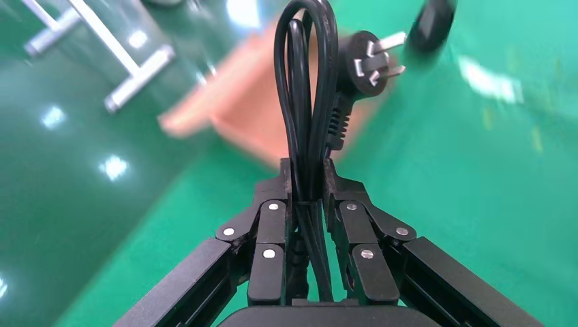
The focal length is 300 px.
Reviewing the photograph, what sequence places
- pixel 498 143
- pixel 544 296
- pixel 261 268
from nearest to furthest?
pixel 261 268 < pixel 544 296 < pixel 498 143

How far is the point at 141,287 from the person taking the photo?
0.397 metres

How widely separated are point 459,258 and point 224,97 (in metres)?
0.386

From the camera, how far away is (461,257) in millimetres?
354

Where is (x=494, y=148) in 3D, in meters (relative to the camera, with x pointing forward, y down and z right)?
(0.399, -0.025, 0.278)

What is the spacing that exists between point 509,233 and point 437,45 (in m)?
0.300

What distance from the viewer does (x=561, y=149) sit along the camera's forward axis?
0.384 m

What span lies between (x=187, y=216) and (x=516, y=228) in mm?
429

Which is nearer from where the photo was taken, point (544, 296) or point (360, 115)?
point (544, 296)

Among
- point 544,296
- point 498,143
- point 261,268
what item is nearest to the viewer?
point 261,268

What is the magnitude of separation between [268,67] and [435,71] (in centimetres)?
26.4

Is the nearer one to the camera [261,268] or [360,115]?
[261,268]

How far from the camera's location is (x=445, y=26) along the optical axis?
17.52 inches

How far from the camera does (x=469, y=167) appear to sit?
15.53 inches

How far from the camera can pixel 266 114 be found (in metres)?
0.481

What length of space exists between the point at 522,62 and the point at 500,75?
0.132ft

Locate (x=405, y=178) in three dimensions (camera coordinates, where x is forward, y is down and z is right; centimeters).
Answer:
(40.2, 1.6, 15.8)

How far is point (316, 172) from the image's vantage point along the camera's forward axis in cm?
15.6

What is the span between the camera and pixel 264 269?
9.1 centimetres

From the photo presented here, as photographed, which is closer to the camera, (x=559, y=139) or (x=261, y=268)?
(x=261, y=268)

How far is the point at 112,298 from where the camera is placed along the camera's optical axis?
397mm

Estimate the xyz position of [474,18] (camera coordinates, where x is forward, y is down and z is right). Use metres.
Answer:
(0.495, -0.250, 0.310)

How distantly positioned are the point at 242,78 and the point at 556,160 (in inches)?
17.60
